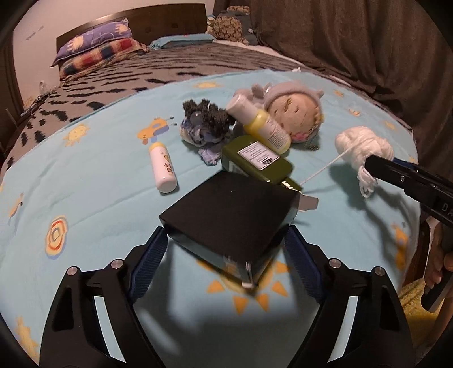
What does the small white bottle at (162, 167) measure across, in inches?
0.8 inches.
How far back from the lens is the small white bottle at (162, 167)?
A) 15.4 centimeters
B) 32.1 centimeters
A
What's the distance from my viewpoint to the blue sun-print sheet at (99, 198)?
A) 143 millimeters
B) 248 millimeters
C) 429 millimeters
A
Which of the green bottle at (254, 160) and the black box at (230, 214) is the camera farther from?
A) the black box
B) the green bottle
B
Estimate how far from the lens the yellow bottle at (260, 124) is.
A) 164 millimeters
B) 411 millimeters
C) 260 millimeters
A
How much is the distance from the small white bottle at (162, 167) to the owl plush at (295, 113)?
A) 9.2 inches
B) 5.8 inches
B
